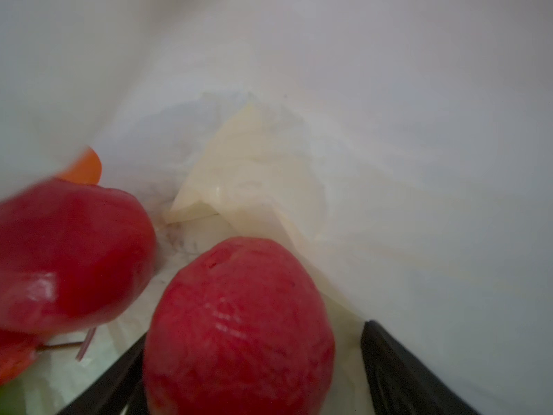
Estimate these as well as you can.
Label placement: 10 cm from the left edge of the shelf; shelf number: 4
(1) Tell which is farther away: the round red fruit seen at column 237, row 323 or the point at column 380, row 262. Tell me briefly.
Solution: The point at column 380, row 262 is farther.
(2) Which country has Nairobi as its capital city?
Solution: Kenya
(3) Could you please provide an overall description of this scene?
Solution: The photograph shows a close view of red, rounded produce resting within pale, thin, translucent material. A small orange item is partly visible at the left, and dark gripper fingers extend into view from the lower edge.
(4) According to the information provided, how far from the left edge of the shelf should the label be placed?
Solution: The label should be placed 10 cm from the left edge of the shelf.
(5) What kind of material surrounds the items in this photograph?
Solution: The items are surrounded by a thin, whitish, translucent material that resembles a plastic bag.
